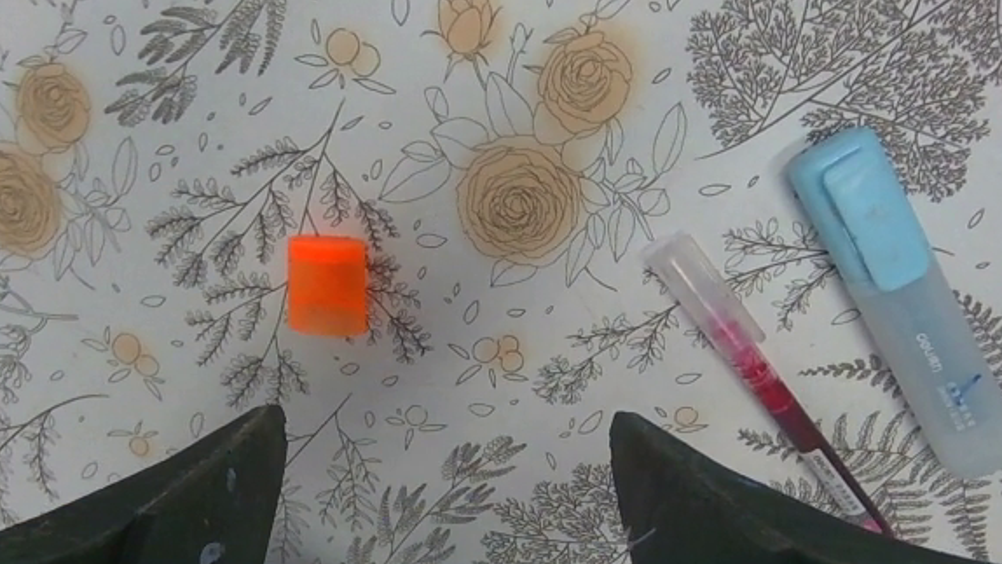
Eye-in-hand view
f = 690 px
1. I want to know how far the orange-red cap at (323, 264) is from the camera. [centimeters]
I'd estimate 21.9 cm.
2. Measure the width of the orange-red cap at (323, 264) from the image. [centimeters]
I'd say 2.5 cm.
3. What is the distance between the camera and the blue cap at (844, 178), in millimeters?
It's about 184 mm away.
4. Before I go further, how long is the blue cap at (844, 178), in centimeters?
Best guess, 4.6 cm.
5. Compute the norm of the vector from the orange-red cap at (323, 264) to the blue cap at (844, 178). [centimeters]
Around 15.3 cm, point to point.
